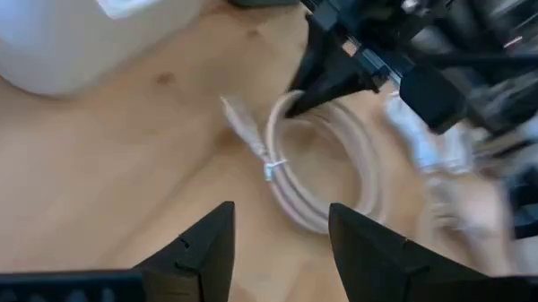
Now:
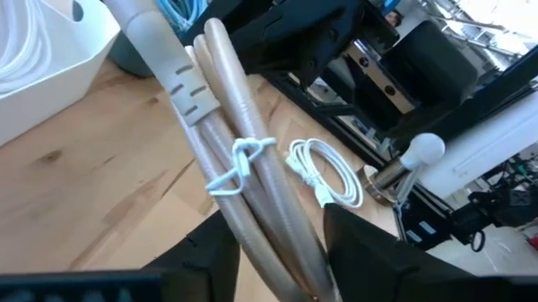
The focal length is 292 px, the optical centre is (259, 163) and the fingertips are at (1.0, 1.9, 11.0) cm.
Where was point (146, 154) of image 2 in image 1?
[246, 87]
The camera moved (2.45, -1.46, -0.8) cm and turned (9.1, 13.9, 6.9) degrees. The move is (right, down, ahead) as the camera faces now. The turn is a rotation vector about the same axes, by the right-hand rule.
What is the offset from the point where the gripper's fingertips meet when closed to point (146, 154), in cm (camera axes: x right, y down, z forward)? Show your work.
In image 1: (246, 87)
Lens distortion: small
With the camera's turn undone = (246, 87) rotated by (-9.1, -13.9, -6.9) degrees = (168, 139)
Shift in x = 168 - 146 = 22 px
Pixels from centre = 168 - 259 = -91 px
Depth = (focal length * move right - pixels from centre * move ahead) / shift = (292 * 2.45 - (-91) * (-0.8)) / 22 = (715.4 - 72.8) / 22 = 642.6 / 22 = 29.2 cm
Right of the camera = (x - centre x) * depth / focal length = (146 - 259) * 29.2 / 292 = -11.3 cm
Down from the camera = (y - centre y) * depth / focal length = (154 - 163) * 29.2 / 292 = -0.9 cm
Offset = (right, down, depth) - fingertips = (-11.3, -0.9, 29.2) - (1.0, 1.9, 11.0) = (-12.3, -2.8, 18.2) cm
Between the fingers? no
